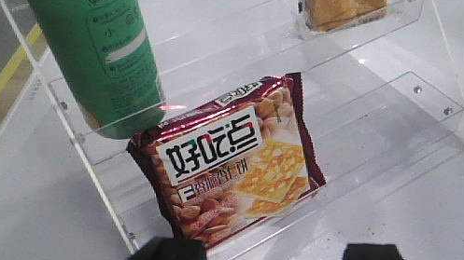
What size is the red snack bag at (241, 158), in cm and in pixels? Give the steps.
Actual size ≈ 13.7 cm
Edges: (157, 197), (306, 129)
Size in pixels = √((306 - 157)² + (197 - 129)²) = 164 px
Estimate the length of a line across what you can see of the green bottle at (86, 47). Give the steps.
Actual size ≈ 6.2 cm
Edges: (55, 57), (145, 31)
Size in pixels = √((145 - 55)² + (57 - 31)²) = 94 px
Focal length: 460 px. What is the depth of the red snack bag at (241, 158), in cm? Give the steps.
Distance = focal length · actual size / size in pixels = 460 · 13.7 / 164 = 38.4 cm
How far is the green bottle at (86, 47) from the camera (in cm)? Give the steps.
Distance = focal length · actual size / size in pixels = 460 · 6.2 / 94 = 30.3 cm
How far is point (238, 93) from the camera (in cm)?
36.3
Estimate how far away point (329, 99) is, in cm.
54.1
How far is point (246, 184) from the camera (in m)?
0.376
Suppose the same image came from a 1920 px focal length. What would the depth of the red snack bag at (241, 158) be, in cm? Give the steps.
Distance = focal length · actual size / size in pixels = 1920 · 13.7 / 164 = 160.4 cm
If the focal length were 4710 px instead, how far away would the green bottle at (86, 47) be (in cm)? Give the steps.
Distance = focal length · actual size / size in pixels = 4710 · 6.2 / 94 = 310.7 cm
